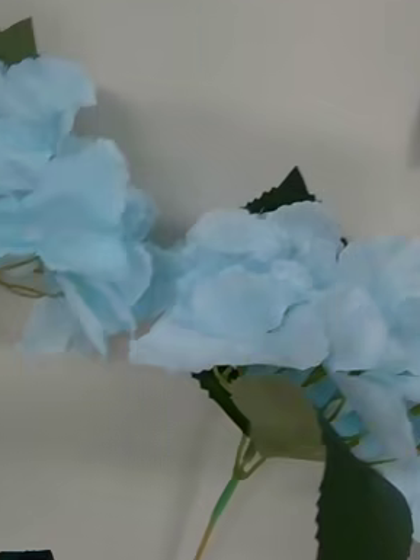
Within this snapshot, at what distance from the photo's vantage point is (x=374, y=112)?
0.782 ft

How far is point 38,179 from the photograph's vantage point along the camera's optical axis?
0.168 metres

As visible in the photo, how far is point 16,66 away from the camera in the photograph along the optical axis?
0.209 metres

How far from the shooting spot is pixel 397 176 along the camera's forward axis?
24.5cm

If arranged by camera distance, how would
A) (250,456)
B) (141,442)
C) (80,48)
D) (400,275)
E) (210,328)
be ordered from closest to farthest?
1. (210,328)
2. (400,275)
3. (80,48)
4. (250,456)
5. (141,442)

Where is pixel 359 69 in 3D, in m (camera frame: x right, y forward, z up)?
(0.062, 0.234, 0.087)

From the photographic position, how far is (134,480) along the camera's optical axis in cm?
27.9

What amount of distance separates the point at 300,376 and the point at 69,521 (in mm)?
162

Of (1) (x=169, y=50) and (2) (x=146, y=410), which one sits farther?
(2) (x=146, y=410)

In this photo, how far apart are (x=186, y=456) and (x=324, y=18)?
205 millimetres

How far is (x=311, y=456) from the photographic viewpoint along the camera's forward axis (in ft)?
0.738

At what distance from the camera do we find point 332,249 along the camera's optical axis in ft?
0.777

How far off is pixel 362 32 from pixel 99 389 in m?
0.193

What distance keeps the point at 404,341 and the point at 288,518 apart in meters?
0.141

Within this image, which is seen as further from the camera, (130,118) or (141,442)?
(141,442)

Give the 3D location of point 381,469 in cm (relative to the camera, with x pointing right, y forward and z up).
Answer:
(6.7, 21.9, -7.4)

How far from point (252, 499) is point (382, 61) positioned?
21.2 centimetres

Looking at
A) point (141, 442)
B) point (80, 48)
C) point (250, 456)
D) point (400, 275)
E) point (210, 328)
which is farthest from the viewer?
point (141, 442)

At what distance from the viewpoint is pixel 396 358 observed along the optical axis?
177 millimetres

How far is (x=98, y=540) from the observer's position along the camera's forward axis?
11.30 inches

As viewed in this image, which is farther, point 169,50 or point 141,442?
point 141,442

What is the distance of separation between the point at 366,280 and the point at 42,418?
16.2 cm

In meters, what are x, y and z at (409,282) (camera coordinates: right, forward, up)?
(0.073, 0.207, -0.001)
